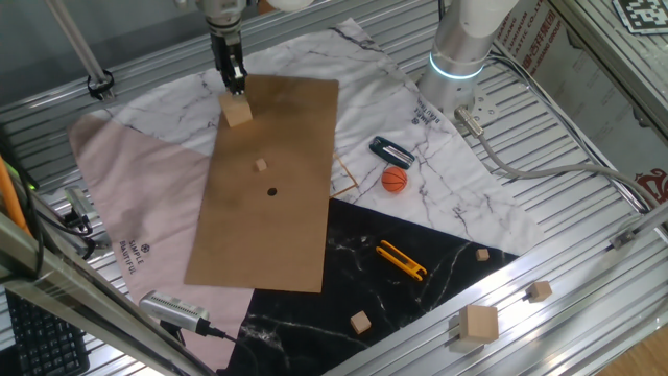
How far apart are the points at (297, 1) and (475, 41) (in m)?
0.400
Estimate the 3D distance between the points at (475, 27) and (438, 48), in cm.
11.3
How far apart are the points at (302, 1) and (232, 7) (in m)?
0.181
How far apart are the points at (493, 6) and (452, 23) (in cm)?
9.4
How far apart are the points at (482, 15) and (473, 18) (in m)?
0.018
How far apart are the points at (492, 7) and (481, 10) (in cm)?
2.0
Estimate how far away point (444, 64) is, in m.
1.063
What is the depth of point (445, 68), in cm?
107.0
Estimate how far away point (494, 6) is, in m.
0.904
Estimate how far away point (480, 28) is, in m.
0.953
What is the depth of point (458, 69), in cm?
105.7
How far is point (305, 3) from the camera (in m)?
0.795
